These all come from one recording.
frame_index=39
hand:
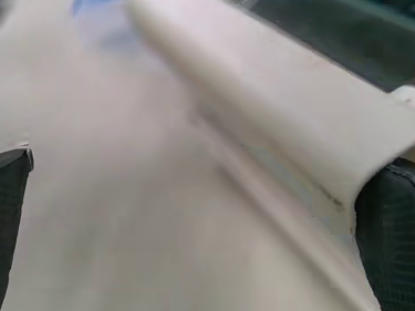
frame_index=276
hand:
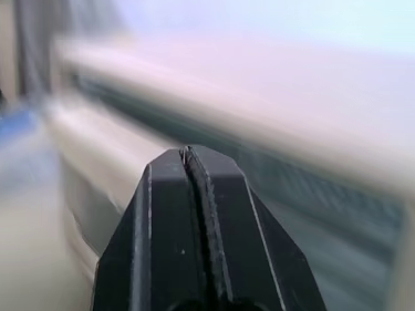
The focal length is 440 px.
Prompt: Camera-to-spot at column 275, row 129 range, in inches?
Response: 6.9

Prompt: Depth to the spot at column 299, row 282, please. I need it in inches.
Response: 2.5

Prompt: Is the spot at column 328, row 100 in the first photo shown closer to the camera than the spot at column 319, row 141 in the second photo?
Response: Yes.

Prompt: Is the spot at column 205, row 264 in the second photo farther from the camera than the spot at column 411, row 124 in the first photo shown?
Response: No.

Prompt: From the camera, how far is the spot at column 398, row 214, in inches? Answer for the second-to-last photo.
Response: 3.1

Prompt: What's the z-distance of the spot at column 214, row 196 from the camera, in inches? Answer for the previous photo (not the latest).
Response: 12.2

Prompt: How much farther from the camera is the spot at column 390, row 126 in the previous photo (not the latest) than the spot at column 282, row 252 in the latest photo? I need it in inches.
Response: 0.9

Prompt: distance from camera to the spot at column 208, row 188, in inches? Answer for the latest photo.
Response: 2.9

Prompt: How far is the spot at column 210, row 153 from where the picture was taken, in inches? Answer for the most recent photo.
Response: 3.5

